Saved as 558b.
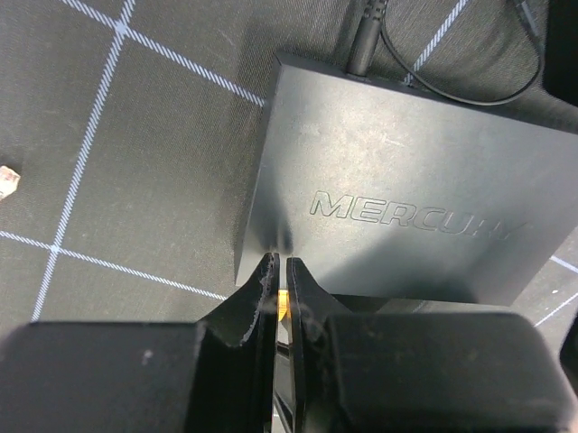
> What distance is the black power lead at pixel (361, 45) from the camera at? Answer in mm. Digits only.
126
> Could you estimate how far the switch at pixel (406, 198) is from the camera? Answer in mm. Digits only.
141
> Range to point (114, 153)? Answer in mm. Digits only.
147
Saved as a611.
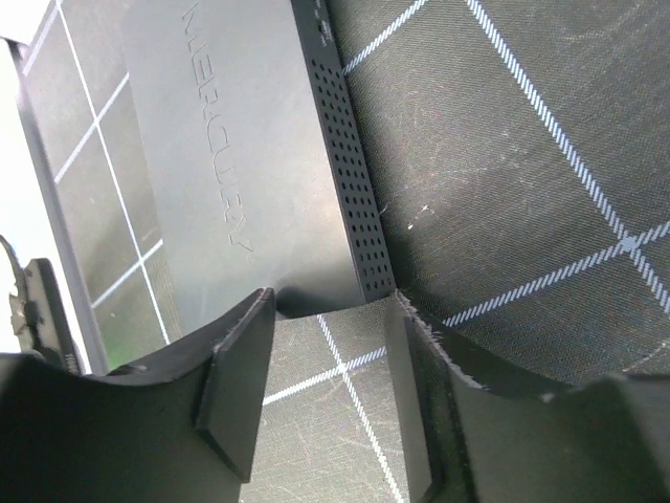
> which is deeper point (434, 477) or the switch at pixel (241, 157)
switch at pixel (241, 157)
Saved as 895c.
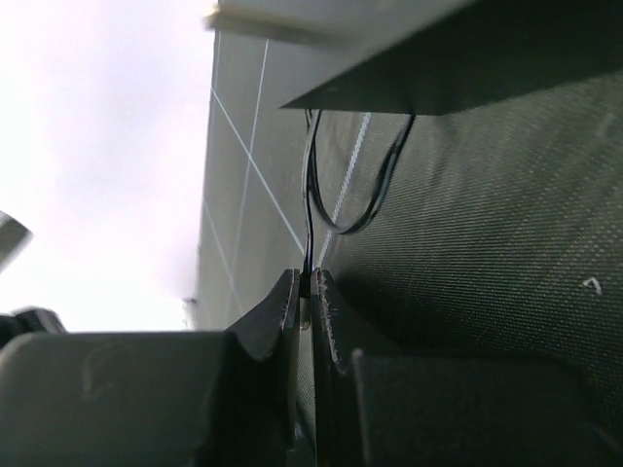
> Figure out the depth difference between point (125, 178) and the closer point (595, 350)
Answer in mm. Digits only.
312
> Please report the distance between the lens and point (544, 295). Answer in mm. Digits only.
72
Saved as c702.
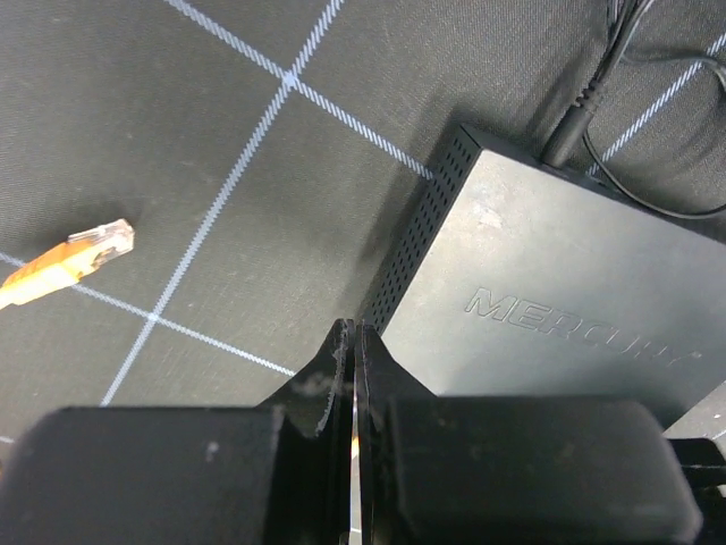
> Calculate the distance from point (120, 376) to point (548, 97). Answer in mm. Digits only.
202
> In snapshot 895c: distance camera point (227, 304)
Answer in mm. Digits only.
306
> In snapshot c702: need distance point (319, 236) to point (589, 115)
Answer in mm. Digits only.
100
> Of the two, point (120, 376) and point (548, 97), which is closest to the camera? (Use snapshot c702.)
point (548, 97)
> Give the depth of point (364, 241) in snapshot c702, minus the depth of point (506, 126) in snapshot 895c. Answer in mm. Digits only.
90
